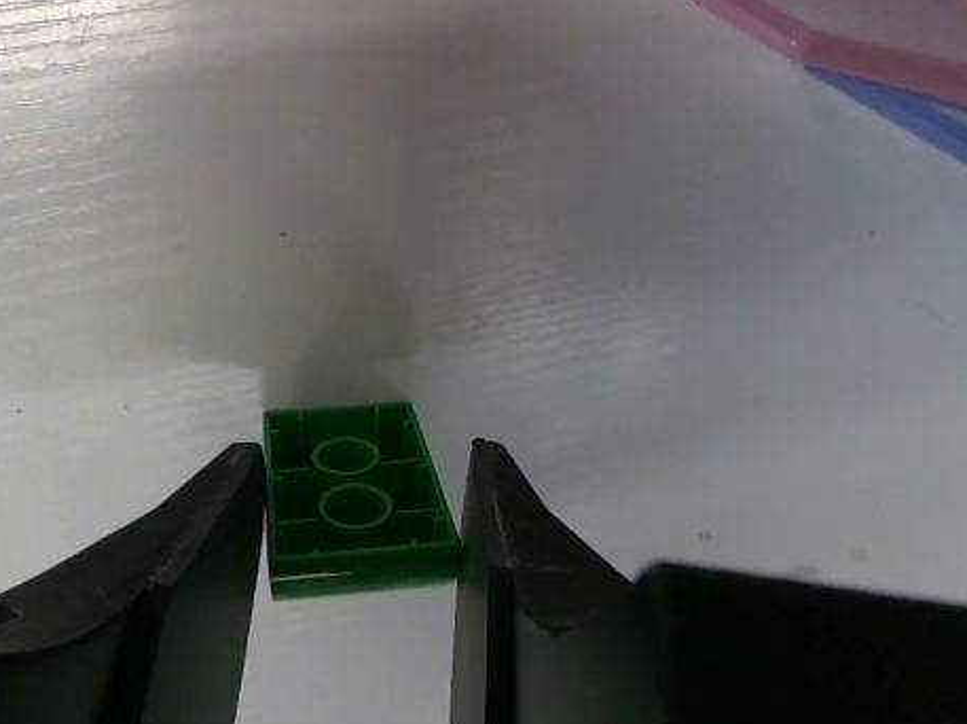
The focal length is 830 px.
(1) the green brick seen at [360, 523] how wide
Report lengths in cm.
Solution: Approximately 3.1 cm.
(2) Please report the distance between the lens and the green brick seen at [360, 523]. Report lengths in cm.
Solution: Approximately 15.0 cm.
